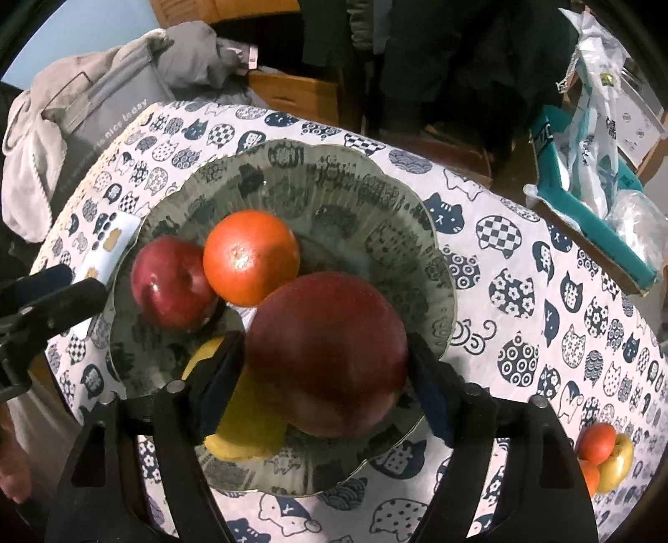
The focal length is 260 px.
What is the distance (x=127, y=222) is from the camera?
23.8 cm

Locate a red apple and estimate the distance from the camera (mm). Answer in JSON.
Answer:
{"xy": [329, 351], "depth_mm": 85}

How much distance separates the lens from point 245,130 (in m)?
0.25

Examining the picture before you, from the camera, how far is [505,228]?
0.17 m

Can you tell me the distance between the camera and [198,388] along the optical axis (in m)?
0.07

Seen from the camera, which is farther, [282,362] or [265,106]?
[265,106]

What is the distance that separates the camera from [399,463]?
4.82 inches

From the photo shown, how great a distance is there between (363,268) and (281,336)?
11.2 cm

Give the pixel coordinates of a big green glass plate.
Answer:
(375, 200)

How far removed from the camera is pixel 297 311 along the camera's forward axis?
92 mm

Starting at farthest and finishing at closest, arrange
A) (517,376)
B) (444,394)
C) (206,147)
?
(206,147) > (517,376) > (444,394)

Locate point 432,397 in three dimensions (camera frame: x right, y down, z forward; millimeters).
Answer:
(38, 44, 75)

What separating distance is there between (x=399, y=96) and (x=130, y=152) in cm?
43.0

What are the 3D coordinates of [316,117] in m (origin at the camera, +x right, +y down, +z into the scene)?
(-0.019, -0.438, 0.646)

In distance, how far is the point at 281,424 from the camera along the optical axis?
121mm

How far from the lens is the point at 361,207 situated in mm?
204

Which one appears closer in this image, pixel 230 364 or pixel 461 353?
pixel 230 364

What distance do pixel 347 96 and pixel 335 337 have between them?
26.80 inches

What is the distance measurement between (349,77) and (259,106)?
12.19 inches
